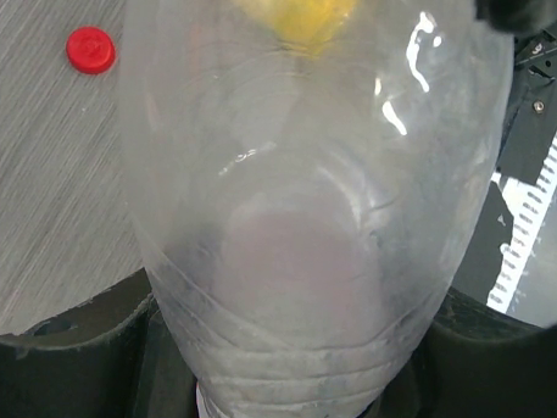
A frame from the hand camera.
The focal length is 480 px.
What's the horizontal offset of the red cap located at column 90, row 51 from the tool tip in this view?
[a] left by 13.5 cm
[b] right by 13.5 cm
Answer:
a
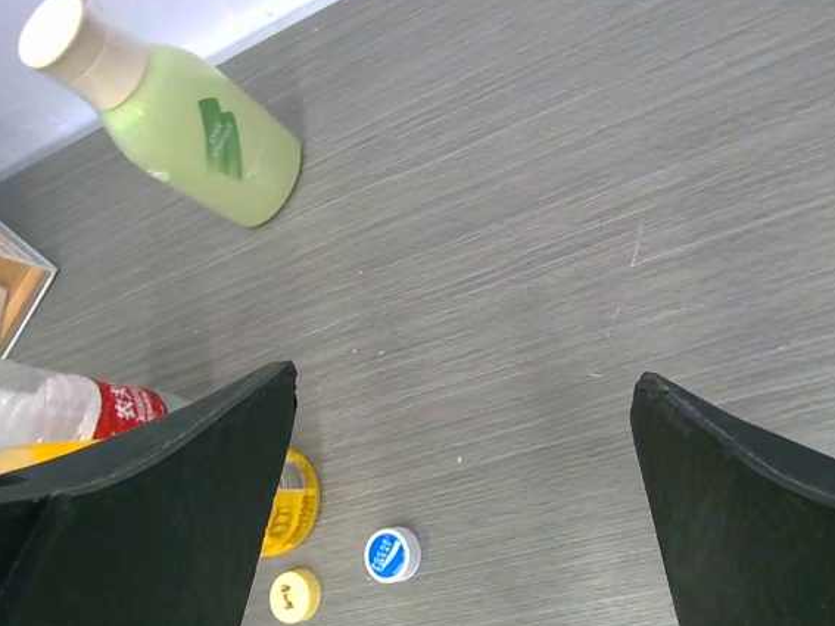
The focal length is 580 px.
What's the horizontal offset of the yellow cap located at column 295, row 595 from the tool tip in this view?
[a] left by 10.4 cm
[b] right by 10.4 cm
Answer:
a
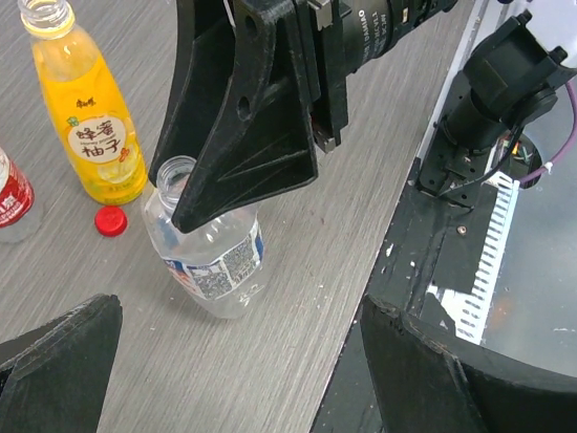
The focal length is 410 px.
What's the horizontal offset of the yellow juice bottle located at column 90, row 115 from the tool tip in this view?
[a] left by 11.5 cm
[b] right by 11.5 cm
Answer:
a
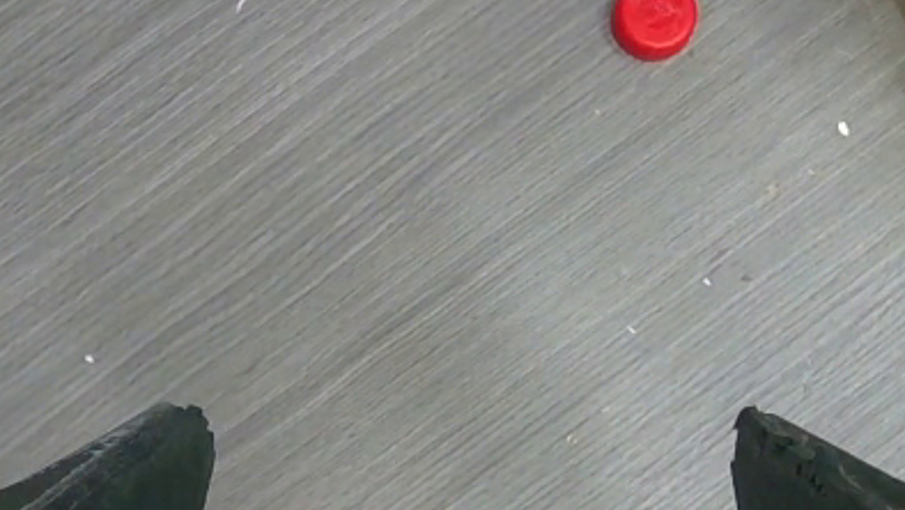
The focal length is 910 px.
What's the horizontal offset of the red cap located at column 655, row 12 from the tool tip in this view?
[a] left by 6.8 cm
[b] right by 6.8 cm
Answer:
b
